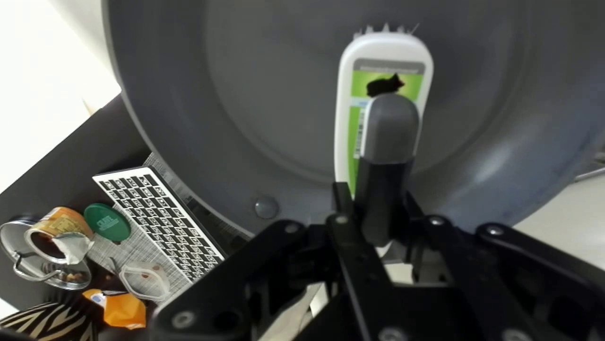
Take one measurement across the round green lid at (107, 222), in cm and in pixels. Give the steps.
True size ≈ 9.1 cm
Opposite edges: (85, 209), (129, 235)
Size in pixels = √((129 - 85)² + (235 - 209)²) = 51 px
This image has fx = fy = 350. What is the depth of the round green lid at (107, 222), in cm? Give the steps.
Depth = focal length · true size / size in pixels = 350 · 9.1 / 51 = 62.5 cm
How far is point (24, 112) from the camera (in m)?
1.491
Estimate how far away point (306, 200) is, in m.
0.222
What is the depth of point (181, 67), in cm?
17.7
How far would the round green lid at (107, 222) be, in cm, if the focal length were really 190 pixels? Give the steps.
Depth = focal length · true size / size in pixels = 190 · 9.1 / 51 = 33.9 cm
